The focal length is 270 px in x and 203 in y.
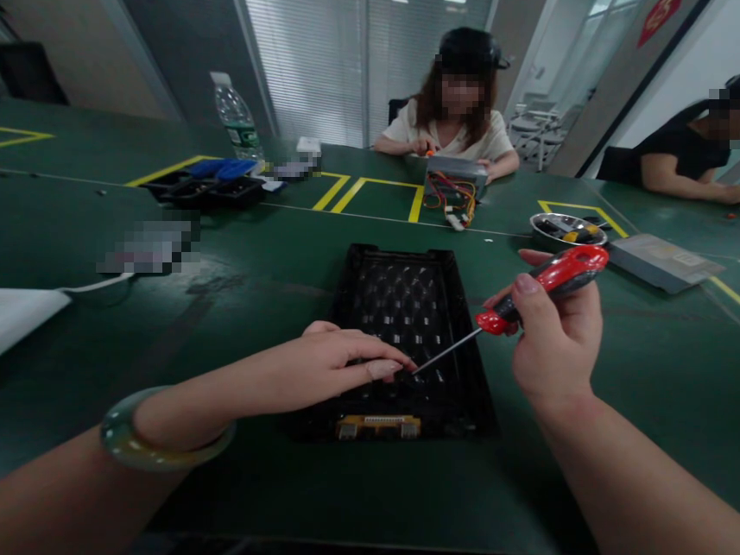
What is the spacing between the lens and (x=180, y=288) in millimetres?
435

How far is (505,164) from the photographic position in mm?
879

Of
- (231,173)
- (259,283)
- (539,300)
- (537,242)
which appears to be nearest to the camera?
(539,300)

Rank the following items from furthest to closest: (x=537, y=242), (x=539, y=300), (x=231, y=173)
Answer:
(x=231, y=173), (x=537, y=242), (x=539, y=300)

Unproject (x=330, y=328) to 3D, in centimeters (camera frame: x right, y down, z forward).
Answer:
(-3.8, 7.0, 28.1)

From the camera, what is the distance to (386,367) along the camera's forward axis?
0.23m

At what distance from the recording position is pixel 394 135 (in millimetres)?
1094

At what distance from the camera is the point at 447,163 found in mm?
731

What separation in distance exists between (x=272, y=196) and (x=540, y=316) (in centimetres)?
70.2

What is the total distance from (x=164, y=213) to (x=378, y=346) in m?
0.60

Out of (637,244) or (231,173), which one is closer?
(637,244)

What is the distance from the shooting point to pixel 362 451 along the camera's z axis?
217 mm

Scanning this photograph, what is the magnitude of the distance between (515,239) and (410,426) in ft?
1.72

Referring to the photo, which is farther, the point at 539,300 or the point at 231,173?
the point at 231,173

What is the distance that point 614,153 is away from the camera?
1.15 meters

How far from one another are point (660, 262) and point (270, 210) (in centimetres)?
81.2

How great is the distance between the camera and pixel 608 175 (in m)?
1.17

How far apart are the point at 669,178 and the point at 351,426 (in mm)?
1499

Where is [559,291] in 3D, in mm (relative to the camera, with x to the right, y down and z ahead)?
(126, 12, 158)

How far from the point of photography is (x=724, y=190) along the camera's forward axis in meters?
0.84

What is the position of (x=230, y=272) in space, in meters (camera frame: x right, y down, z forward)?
(-0.208, -0.007, 0.463)

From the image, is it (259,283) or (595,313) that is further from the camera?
(259,283)

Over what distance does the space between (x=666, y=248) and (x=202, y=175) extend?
3.319 feet
